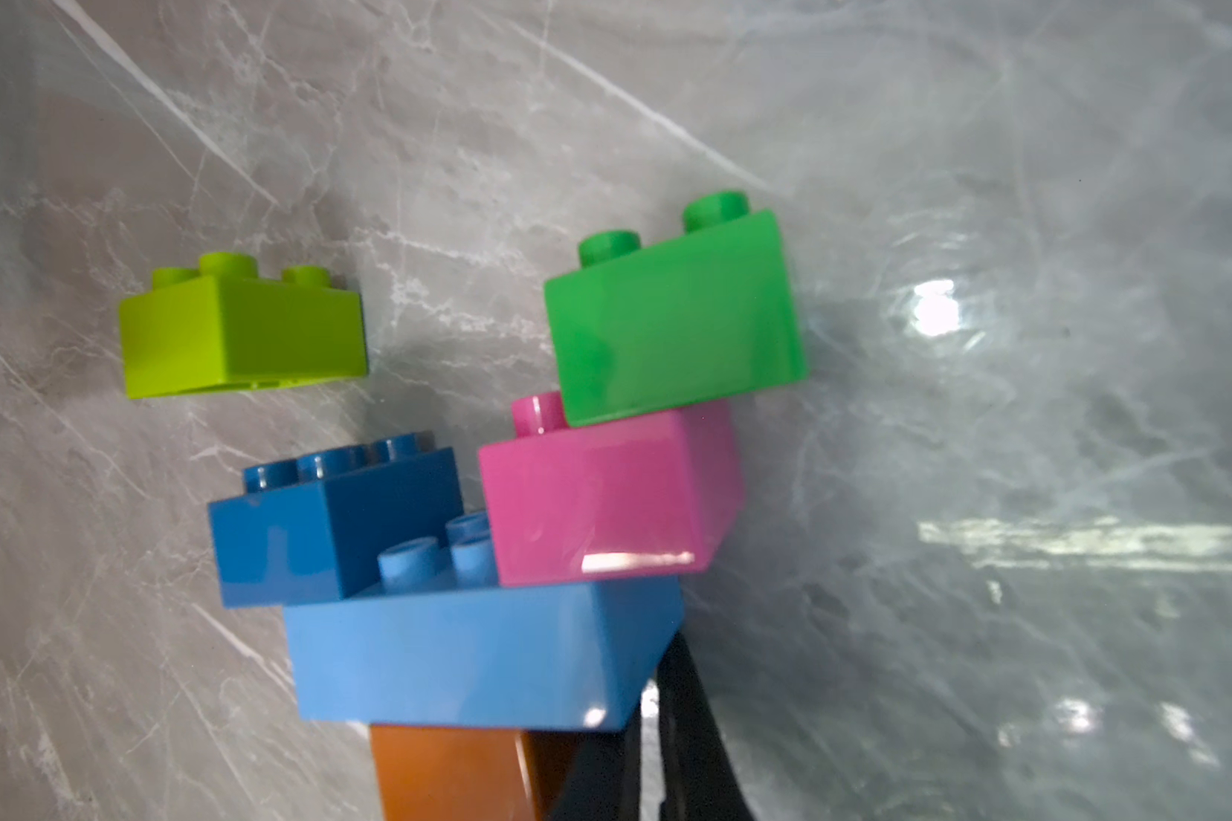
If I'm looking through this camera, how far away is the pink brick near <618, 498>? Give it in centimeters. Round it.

~7 cm.

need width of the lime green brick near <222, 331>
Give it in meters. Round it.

~0.03 m.

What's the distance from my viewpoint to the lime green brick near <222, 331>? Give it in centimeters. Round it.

~10 cm.

